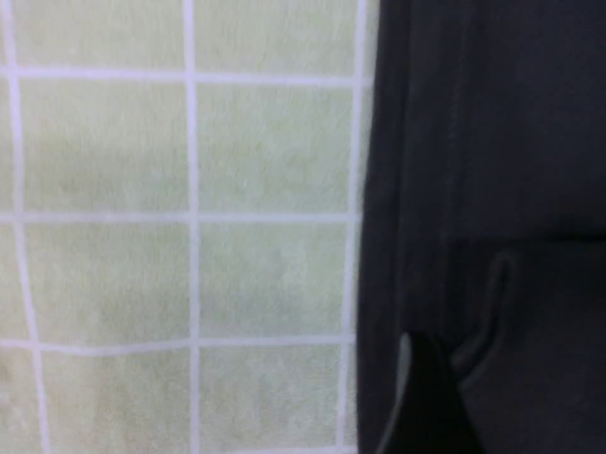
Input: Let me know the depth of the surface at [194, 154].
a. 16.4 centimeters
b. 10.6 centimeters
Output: a. 16.4 centimeters
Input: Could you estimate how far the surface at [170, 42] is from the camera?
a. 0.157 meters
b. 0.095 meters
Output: a. 0.157 meters
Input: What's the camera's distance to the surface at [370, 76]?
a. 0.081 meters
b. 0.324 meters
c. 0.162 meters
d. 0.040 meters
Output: c. 0.162 meters
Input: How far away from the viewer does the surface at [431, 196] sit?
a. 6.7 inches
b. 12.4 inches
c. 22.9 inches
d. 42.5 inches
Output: a. 6.7 inches
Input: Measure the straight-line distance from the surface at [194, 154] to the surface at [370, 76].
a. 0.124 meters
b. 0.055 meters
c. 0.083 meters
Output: b. 0.055 meters
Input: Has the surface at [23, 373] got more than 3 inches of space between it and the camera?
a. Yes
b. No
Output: a. Yes
